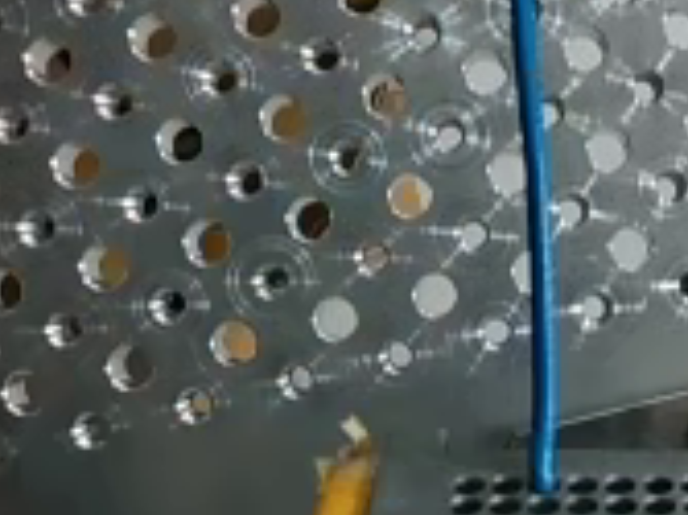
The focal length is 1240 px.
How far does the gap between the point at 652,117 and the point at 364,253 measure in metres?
0.06

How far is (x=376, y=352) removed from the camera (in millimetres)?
244

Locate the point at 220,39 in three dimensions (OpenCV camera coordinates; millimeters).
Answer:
(-23, -41, 248)

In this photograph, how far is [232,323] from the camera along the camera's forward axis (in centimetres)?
24.7

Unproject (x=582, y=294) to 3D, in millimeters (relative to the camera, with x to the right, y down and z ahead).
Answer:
(46, 7, 239)

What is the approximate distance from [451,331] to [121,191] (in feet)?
0.22

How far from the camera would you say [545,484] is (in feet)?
0.38

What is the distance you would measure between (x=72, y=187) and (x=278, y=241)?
0.04m

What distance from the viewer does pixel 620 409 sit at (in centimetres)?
23.7

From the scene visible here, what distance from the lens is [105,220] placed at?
0.820 ft

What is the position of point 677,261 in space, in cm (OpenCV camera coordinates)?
(6.5, 0.0, 23.7)

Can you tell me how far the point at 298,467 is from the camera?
24.5 cm

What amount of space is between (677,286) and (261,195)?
8.3 centimetres

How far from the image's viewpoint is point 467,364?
24.2 cm

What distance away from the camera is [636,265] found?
0.24 meters

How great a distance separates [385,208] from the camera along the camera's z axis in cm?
24.4

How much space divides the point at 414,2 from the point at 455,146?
0.094 ft
